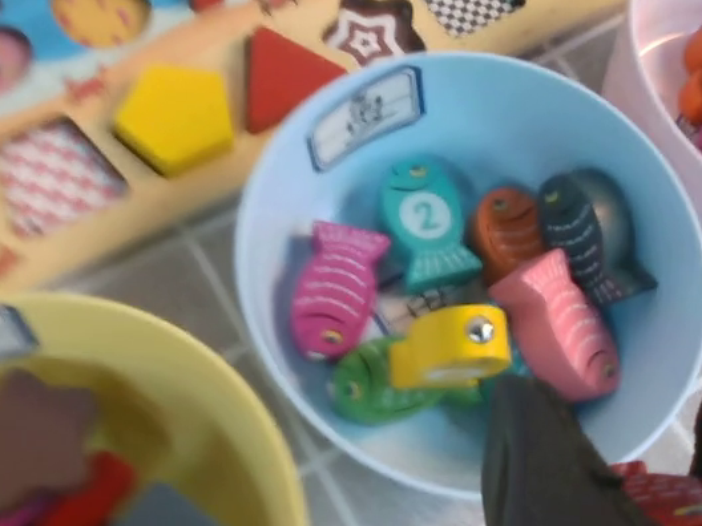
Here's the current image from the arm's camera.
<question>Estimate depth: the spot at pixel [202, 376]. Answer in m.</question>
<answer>about 0.187 meters</answer>
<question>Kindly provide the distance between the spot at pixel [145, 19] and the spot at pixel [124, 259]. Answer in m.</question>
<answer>about 0.086 meters</answer>
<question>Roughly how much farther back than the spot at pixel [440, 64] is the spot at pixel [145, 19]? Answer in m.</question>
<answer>about 0.043 meters</answer>
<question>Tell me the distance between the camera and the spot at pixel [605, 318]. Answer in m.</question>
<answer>about 0.230 meters</answer>
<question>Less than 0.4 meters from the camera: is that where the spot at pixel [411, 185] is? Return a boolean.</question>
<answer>true</answer>
